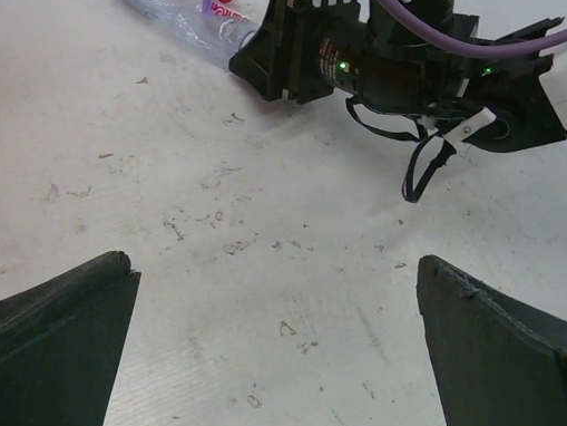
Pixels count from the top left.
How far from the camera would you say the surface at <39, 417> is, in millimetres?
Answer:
Roughly 95 millimetres.
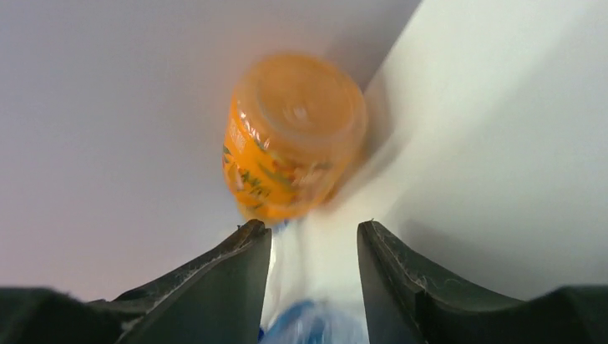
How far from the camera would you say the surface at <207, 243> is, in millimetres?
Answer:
Roughly 321 millimetres.
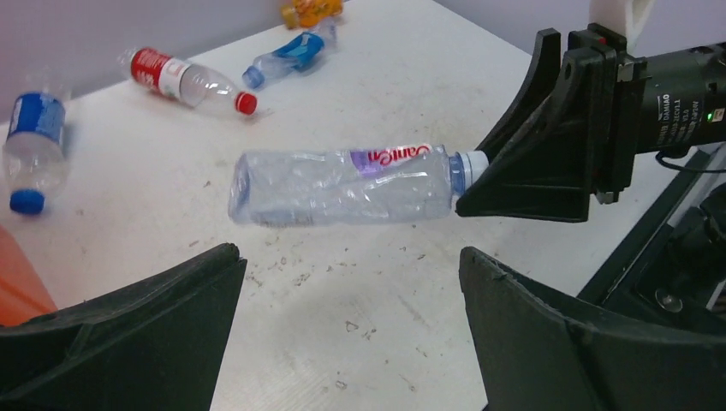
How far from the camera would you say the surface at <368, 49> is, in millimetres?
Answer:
Roughly 707 millimetres.
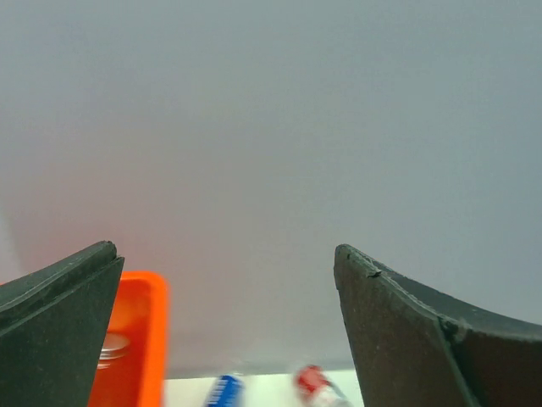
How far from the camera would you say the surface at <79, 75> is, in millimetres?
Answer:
Roughly 498 millimetres.
